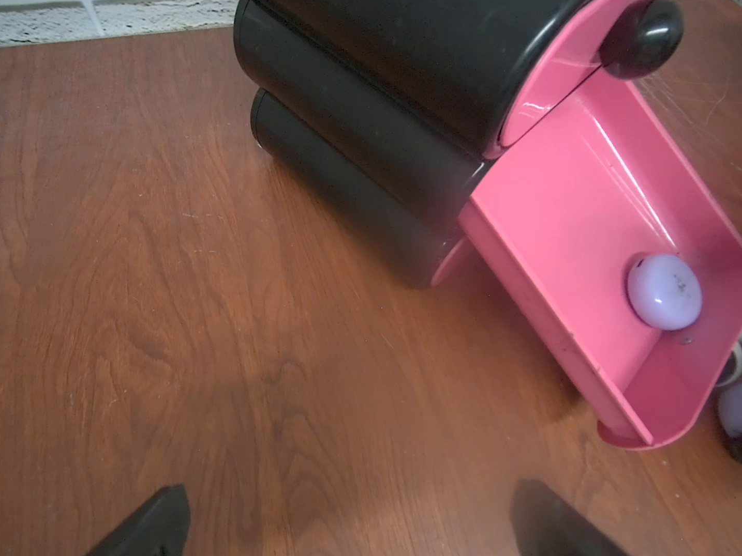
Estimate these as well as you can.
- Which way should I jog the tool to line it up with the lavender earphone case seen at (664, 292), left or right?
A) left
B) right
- B
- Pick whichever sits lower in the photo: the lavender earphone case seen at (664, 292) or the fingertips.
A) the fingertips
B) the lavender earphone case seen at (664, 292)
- A
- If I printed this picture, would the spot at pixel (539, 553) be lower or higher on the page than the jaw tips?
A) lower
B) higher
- A
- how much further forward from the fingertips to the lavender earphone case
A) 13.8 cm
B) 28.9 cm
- A
